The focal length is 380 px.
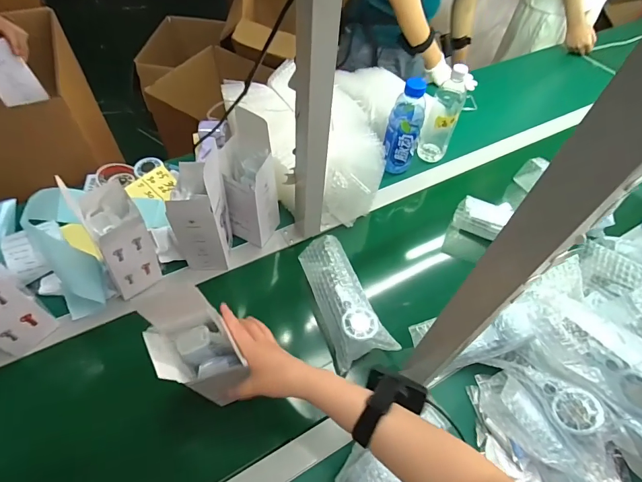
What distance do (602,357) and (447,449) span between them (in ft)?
0.990

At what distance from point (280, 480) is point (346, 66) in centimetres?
108.5

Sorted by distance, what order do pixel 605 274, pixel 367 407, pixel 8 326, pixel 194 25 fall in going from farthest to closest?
1. pixel 194 25
2. pixel 605 274
3. pixel 8 326
4. pixel 367 407

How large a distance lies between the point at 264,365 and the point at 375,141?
1.581ft

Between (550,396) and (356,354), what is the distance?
270 mm

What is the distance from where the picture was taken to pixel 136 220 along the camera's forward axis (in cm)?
54.5

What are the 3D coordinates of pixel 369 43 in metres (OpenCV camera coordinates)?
(0.139, -0.571, 1.084)

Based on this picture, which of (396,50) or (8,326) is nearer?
(8,326)

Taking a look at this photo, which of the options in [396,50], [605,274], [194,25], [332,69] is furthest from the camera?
[194,25]

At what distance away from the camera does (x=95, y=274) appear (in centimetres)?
60.8

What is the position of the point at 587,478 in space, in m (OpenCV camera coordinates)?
(0.328, 0.292, 0.462)

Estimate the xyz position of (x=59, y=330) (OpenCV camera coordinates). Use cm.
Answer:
(-42.2, 14.4, 60.6)

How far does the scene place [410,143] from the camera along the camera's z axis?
0.797m

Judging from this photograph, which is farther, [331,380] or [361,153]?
[361,153]

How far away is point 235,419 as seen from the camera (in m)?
0.728

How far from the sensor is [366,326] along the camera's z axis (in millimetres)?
586

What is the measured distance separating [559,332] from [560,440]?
138mm

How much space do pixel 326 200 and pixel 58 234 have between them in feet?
1.561

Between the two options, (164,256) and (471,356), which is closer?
(471,356)

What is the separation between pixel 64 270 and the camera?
0.586 meters

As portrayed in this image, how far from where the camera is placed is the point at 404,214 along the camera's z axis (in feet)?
3.333

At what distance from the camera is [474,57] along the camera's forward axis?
5.403ft

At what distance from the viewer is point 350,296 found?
1.972ft
